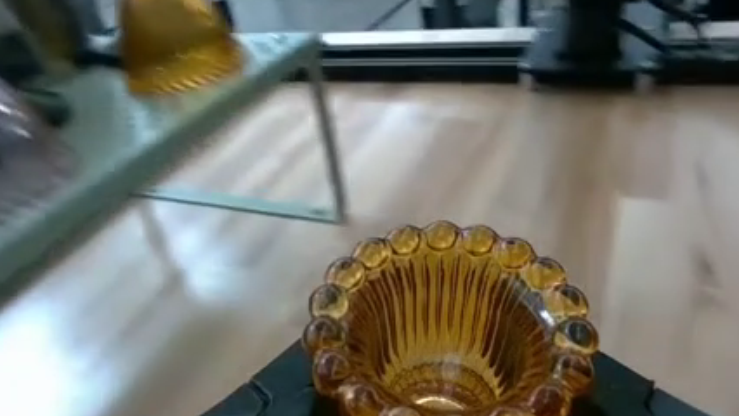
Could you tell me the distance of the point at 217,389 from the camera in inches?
12.36

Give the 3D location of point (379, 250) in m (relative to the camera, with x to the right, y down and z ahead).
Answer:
(0.002, 0.007, 0.093)

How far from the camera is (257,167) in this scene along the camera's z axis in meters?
0.556

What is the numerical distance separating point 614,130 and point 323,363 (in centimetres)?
50.1

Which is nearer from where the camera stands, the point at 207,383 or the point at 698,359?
the point at 698,359

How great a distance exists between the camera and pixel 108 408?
314 mm

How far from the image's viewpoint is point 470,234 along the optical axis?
93 mm

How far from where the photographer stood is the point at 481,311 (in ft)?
0.307

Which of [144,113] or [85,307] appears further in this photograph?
[85,307]

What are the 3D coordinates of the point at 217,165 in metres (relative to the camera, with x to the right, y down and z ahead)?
(-0.153, -0.042, 0.575)

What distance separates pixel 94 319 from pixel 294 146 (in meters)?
0.269

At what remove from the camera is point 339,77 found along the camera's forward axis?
0.739 m

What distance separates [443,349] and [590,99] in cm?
54.8

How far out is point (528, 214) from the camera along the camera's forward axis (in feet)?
1.373

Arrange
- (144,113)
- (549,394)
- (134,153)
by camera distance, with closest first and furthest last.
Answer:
(549,394) < (134,153) < (144,113)

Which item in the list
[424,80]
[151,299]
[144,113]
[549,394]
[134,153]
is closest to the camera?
[549,394]

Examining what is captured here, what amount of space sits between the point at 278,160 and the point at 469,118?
199 millimetres

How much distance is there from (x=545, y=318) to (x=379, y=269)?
0.027m

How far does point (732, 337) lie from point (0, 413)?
415mm

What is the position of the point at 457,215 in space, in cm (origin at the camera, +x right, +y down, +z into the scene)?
(6.7, 0.6, 43.0)

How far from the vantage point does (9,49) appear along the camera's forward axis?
33.7cm

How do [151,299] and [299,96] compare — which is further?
[299,96]

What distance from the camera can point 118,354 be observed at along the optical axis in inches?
13.84
